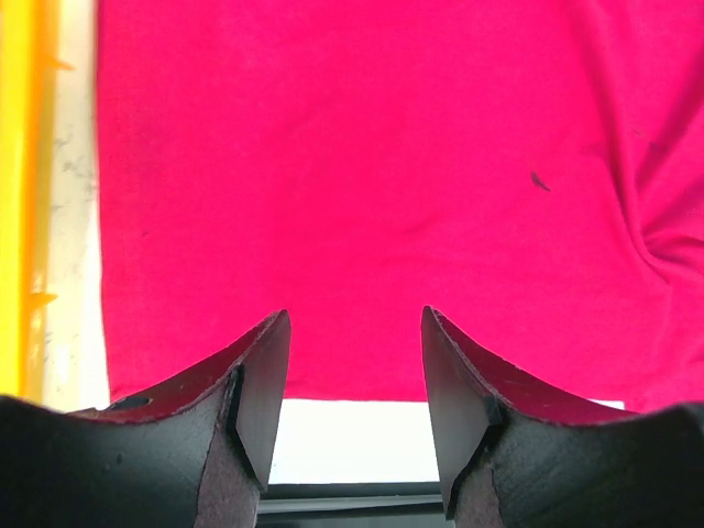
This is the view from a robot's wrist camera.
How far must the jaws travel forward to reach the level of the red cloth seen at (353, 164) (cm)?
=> That'd be 14 cm.
